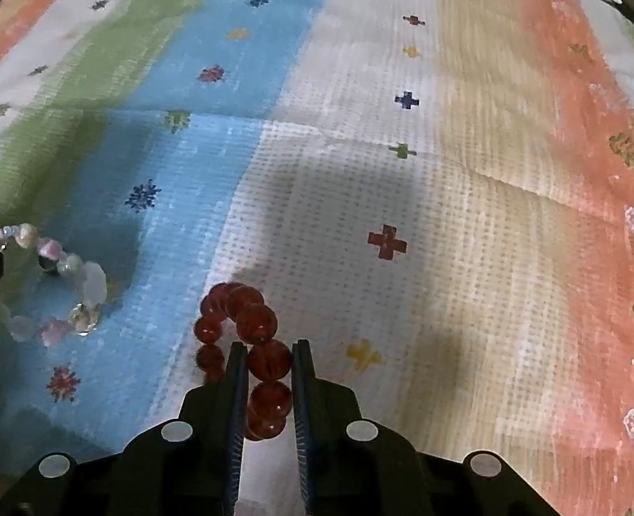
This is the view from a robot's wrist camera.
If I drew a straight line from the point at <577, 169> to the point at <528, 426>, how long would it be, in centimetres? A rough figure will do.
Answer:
roughly 17 centimetres
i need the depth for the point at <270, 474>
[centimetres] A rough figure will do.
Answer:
roughly 15 centimetres
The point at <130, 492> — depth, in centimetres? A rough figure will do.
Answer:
roughly 6 centimetres
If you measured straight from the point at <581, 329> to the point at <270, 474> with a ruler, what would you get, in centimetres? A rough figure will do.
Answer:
roughly 18 centimetres
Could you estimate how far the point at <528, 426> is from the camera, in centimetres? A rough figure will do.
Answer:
roughly 16 centimetres
